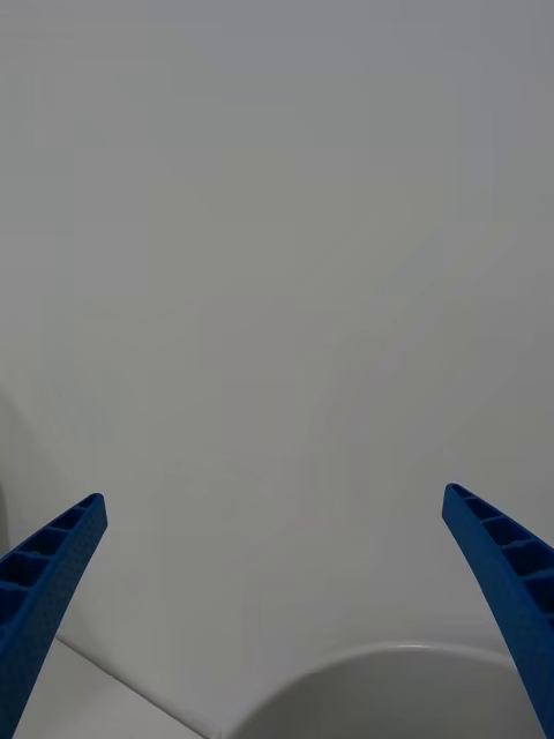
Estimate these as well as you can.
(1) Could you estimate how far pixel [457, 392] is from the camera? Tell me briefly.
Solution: Close to 21.9 cm.
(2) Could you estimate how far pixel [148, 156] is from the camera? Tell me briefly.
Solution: Close to 30.4 cm.
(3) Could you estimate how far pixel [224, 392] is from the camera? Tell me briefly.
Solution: Close to 32.0 cm.
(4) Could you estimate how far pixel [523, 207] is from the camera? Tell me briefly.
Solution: Close to 18.3 cm.
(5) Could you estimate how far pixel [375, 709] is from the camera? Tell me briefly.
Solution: Close to 24.3 cm.
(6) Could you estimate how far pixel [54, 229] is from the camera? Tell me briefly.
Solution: Close to 39.3 cm.
